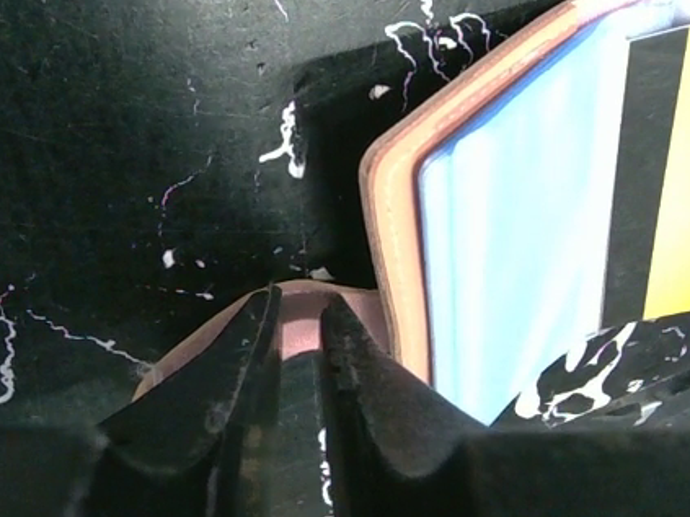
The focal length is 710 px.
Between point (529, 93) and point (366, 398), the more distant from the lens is point (529, 93).
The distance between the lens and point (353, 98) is 12.9 cm.
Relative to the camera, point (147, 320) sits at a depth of 14.0 cm.
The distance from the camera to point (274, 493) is 19.6 cm.
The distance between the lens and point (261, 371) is 10.5 cm.
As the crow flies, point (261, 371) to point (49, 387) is 5.9 cm.
